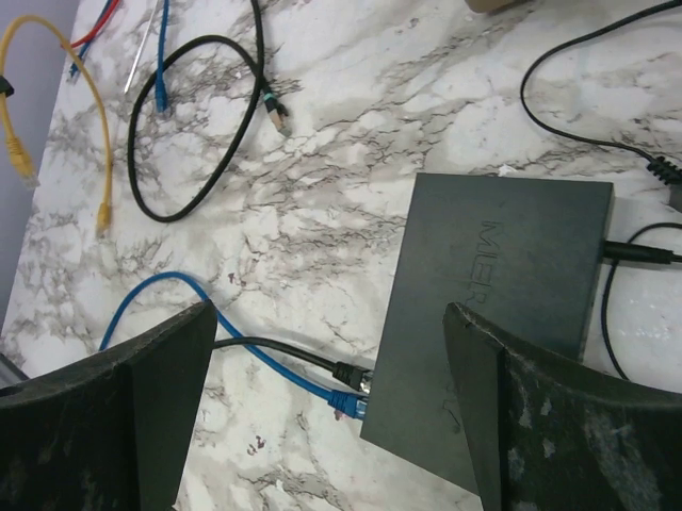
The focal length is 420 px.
**am i left of the yellow plug seen at (19, 159)
a: Yes
b: No**
b

**Is the yellow plug seen at (19, 159) still farther away than 40 centimeters along the line the tool tip is pointing?
a: No
b: Yes**
a

